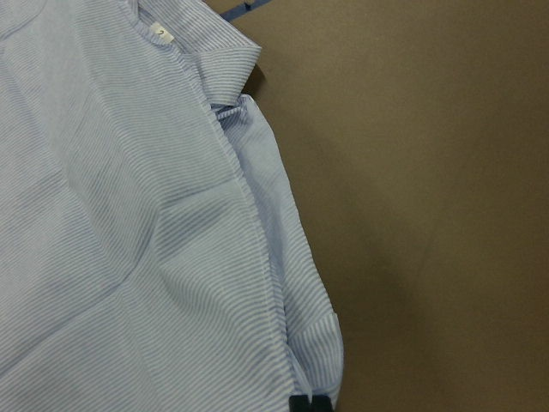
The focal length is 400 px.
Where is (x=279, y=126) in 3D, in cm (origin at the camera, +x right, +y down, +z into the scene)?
(0.3, -5.6, 28.5)

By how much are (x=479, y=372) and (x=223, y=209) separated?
0.586ft

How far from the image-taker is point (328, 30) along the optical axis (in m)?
0.293

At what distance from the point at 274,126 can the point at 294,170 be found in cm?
3.7

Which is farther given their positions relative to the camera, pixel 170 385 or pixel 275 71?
pixel 275 71

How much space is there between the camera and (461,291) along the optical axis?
240mm

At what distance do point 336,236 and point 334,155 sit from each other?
56mm

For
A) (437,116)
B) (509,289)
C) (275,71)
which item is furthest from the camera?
(275,71)

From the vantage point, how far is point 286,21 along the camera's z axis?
0.302m

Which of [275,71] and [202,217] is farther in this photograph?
[275,71]

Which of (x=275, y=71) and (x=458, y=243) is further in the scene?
(x=275, y=71)

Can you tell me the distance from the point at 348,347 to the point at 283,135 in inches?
5.82

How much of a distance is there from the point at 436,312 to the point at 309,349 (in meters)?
0.087

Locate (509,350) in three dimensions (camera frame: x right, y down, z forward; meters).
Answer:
(0.135, 0.084, 0.229)

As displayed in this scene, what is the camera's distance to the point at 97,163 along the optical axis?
274mm

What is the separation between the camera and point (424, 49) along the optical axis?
27.6 centimetres

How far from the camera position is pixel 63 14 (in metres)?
0.307

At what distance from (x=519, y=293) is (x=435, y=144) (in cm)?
10.3

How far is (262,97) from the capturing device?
0.292m

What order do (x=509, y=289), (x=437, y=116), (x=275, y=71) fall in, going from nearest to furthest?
(x=509, y=289)
(x=437, y=116)
(x=275, y=71)

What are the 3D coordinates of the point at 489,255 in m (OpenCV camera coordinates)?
(0.130, 0.031, 0.241)

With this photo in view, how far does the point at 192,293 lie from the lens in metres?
0.235

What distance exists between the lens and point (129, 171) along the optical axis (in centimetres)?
26.2
